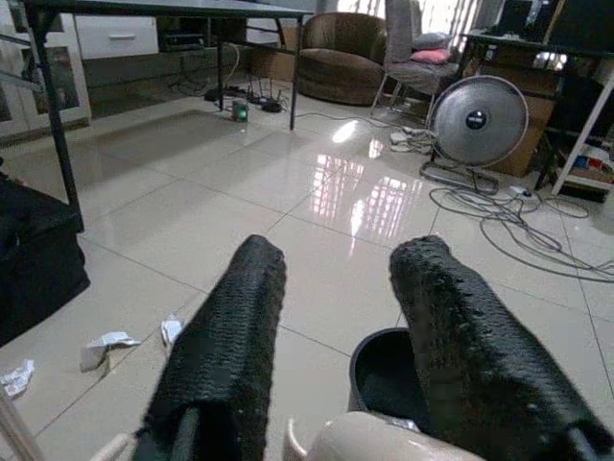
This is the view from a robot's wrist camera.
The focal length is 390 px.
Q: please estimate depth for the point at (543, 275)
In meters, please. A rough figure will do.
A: Looks like 1.32 m.
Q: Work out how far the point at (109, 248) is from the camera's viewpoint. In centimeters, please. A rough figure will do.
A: Approximately 123 cm.
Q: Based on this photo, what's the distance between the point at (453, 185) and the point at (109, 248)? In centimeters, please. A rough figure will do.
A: Around 151 cm, point to point.
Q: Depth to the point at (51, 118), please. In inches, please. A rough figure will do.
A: 46 in from the camera.
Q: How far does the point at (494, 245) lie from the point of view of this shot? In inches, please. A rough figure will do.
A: Somewhere near 57 in.
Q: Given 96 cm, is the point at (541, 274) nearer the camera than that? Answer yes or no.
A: no
